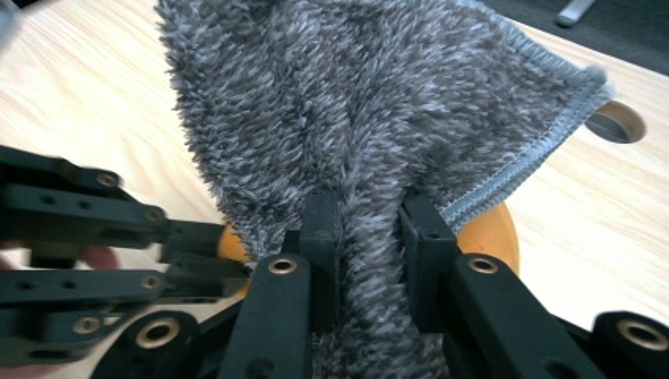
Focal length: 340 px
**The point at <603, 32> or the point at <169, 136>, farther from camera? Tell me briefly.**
The point at <603, 32> is farther.

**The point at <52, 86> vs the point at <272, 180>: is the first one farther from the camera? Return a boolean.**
True

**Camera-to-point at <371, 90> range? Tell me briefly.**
Around 9.5 centimeters.

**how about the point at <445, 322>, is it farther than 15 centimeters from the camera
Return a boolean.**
False

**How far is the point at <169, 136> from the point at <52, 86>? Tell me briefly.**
Looks like 13.9 centimeters.

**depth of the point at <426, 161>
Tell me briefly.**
It's about 9.4 centimeters away.

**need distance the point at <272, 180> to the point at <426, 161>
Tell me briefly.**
About 4.3 centimeters, straight-line.

